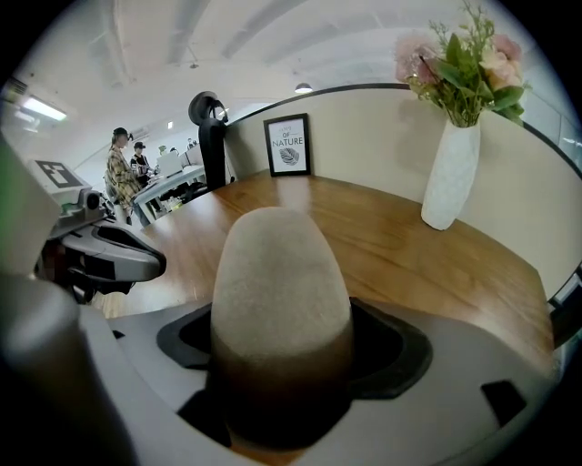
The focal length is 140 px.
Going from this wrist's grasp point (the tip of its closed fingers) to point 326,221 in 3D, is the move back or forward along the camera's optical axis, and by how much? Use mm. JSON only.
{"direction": "forward", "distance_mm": 130}

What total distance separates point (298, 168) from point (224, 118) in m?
0.51

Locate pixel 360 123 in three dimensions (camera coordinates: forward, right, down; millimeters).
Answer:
(272, 178, -271)

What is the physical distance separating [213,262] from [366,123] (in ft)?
1.46

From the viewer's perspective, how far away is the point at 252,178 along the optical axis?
1.697 ft

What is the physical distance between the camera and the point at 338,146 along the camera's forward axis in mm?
346

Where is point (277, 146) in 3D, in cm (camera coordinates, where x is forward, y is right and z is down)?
(43.6, -4.3, -29.2)

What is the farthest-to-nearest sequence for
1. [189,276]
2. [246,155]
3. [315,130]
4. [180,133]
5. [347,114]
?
[180,133] → [246,155] → [315,130] → [347,114] → [189,276]

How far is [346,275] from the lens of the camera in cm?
15.0

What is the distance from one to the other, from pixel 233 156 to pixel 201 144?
409mm

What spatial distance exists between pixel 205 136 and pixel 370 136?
54.3 centimetres

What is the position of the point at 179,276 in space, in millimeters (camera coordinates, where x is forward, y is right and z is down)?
(177, -174, 72)

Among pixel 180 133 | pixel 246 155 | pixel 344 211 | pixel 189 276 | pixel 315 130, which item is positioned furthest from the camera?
pixel 180 133

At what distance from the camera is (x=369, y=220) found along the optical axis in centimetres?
22.3

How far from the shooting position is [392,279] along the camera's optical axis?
133 millimetres

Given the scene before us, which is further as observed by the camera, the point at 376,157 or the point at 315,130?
the point at 315,130

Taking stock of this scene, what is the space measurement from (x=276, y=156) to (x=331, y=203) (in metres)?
0.30

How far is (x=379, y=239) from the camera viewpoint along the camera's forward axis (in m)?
0.18

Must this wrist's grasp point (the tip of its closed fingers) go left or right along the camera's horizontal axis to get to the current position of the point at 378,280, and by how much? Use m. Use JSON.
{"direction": "right", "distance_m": 0.109}

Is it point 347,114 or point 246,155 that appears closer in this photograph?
point 347,114

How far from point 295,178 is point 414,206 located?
0.35 m

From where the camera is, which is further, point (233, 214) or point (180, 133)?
point (180, 133)

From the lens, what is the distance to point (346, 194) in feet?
1.03

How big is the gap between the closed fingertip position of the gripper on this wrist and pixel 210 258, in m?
0.15

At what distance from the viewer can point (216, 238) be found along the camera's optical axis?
0.24 metres

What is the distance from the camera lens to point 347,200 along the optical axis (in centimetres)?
28.7

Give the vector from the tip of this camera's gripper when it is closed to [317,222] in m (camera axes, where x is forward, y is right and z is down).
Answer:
(0.131, 0.056, -0.067)
